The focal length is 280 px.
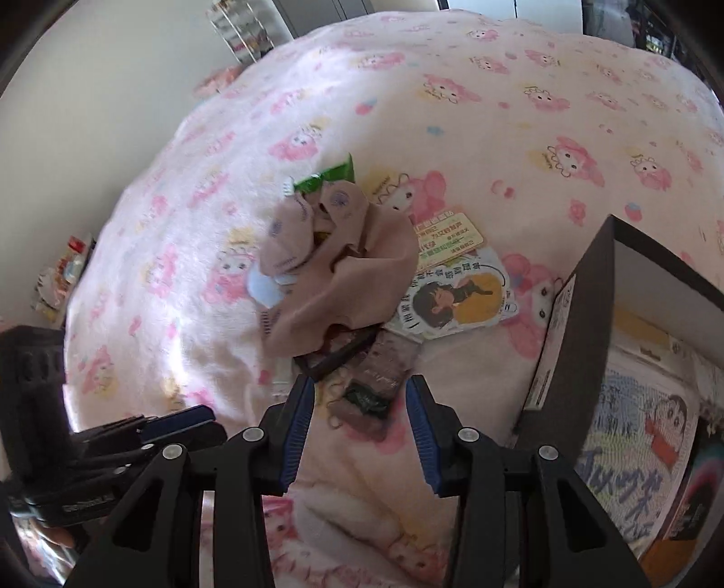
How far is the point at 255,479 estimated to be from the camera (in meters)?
0.060

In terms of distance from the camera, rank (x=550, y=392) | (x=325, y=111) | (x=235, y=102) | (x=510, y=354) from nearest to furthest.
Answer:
(x=550, y=392) < (x=510, y=354) < (x=325, y=111) < (x=235, y=102)

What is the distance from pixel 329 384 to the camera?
21.3 centimetres

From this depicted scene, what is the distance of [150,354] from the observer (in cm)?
28.1

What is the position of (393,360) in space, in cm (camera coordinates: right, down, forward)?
(2.6, 3.8, 20.5)

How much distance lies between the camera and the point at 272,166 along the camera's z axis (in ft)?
1.109

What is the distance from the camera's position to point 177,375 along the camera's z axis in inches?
10.25

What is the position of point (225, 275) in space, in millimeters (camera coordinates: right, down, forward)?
(-149, -38, 283)

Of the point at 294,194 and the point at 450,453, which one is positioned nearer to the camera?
the point at 450,453

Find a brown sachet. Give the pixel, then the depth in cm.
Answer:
(375,385), 20.1 cm

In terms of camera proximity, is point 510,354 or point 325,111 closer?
point 510,354

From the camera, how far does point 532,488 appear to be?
5.3 cm

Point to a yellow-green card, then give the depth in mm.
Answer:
(446,239), 227 mm

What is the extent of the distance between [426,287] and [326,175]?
0.500 ft

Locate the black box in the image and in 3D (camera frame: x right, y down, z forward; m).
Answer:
[583,326], at (0.122, 0.009, 0.114)

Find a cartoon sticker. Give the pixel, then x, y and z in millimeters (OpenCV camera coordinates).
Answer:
[457,294], at (77, -12, 209)

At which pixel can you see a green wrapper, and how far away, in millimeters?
(324, 177), 259 millimeters

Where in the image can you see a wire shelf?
(244, 27)

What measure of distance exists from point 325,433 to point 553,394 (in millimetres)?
164

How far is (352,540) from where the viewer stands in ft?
0.562

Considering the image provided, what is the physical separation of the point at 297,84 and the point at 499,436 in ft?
2.141

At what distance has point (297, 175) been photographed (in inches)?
12.34

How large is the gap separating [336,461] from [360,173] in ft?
0.923
